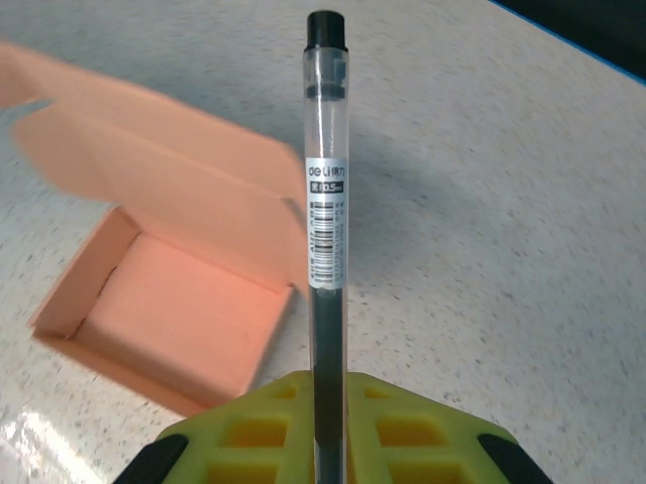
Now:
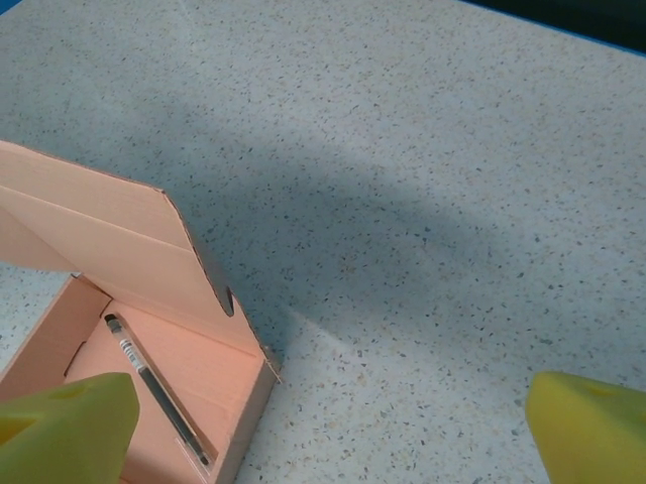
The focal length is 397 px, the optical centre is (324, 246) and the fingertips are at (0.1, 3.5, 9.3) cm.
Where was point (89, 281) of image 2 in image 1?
[126, 213]
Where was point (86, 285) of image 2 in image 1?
[122, 216]
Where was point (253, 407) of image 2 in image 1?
[277, 330]
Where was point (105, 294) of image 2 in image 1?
[137, 227]
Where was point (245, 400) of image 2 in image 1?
[272, 325]
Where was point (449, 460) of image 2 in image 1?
[427, 379]
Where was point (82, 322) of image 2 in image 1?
[115, 249]
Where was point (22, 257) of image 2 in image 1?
[74, 185]
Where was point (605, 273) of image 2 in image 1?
[560, 248]
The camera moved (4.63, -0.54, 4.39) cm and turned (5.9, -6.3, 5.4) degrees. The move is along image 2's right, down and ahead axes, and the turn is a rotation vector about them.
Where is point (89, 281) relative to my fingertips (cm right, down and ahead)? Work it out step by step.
Same point in image 1: (126, 213)
Lens distortion: small
With the camera's turn undone = (126, 213) rotated by (-5.9, 6.3, -5.4) degrees = (178, 270)
Shift in x = 178 - 89 = 89 px
Pixels from centre = 178 - 324 = -146 px
Depth = (focal length * move right - pixels from centre * move ahead) / shift = (397 * 4.63 - (-146) * 4.39) / 89 = (1838.11 - (-640.94)) / 89 = 2479.05 / 89 = 27.9 cm
Right of the camera: about -16.7 cm
Down from the camera: about 2.5 cm
Offset = (right, down, depth) - fingertips = (-16.7, 2.5, 27.9) - (0.1, 3.5, 9.3) = (-16.8, -1.0, 18.6) cm
Between the fingers? no
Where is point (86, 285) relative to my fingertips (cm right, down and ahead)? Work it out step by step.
Same point in image 1: (122, 216)
Lens distortion: small
With the camera's turn undone = (122, 216) rotated by (-5.9, 6.3, -5.4) degrees = (174, 274)
Shift in x = 174 - 86 = 88 px
Pixels from centre = 174 - 324 = -150 px
Depth = (focal length * move right - pixels from centre * move ahead) / shift = (397 * 4.63 - (-150) * 4.39) / 88 = (1838.11 - (-658.5)) / 88 = 2496.61 / 88 = 28.4 cm
Right of the camera: about -17.3 cm
Down from the camera: about 2.9 cm
Offset = (right, down, depth) - fingertips = (-17.3, 2.9, 28.4) - (0.1, 3.5, 9.3) = (-17.4, -0.6, 19.1) cm
Between the fingers? no
